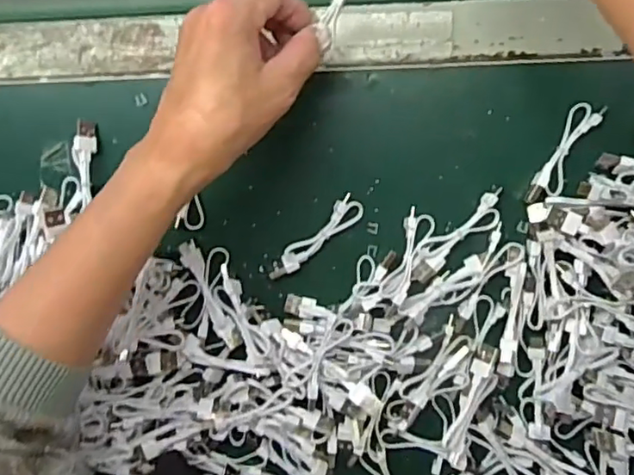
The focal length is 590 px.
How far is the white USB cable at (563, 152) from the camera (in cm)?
39.8
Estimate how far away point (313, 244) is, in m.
0.41
